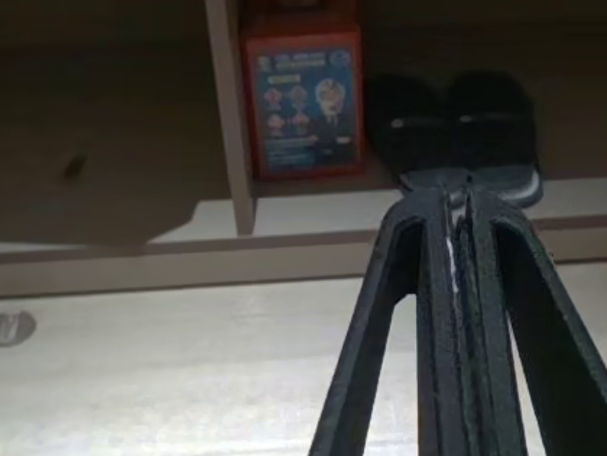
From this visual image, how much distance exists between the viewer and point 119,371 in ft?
3.451

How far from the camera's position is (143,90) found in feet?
4.436

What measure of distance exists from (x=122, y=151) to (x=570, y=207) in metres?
0.575

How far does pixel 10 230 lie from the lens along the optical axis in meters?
1.140

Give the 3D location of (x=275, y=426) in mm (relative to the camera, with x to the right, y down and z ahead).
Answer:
(-27, 206, 978)

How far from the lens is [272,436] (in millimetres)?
969

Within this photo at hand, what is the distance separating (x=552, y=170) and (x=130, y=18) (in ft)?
2.231

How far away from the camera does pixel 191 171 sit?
1204 millimetres

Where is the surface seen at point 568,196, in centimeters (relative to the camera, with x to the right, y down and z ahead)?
(32.4, -4.0, 112.5)

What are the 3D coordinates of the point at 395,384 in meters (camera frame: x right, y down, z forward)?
(0.099, 0.164, 0.983)

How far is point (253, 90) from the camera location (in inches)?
43.46

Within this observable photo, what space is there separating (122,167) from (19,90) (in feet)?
0.843

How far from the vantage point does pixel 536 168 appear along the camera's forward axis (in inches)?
44.45

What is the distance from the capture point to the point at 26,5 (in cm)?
143.1

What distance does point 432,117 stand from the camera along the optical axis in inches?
47.24
